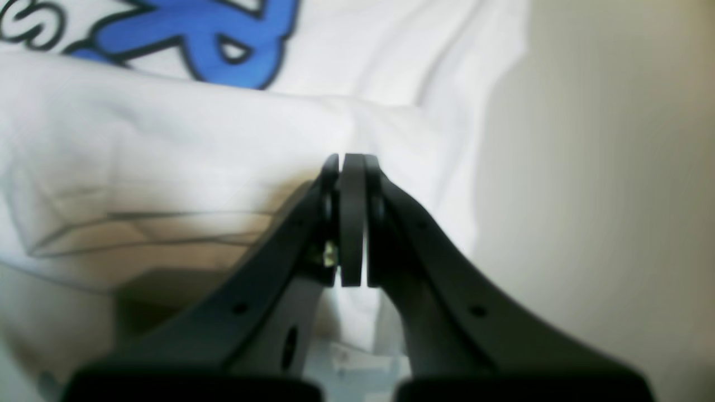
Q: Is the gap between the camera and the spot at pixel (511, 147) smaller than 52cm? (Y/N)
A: Y
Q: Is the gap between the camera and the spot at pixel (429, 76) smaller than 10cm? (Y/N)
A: N
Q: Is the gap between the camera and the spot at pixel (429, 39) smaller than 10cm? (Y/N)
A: N
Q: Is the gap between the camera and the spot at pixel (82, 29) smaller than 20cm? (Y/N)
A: Y
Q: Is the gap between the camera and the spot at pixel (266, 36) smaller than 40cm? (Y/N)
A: Y
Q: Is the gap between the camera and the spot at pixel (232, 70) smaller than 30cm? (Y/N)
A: Y
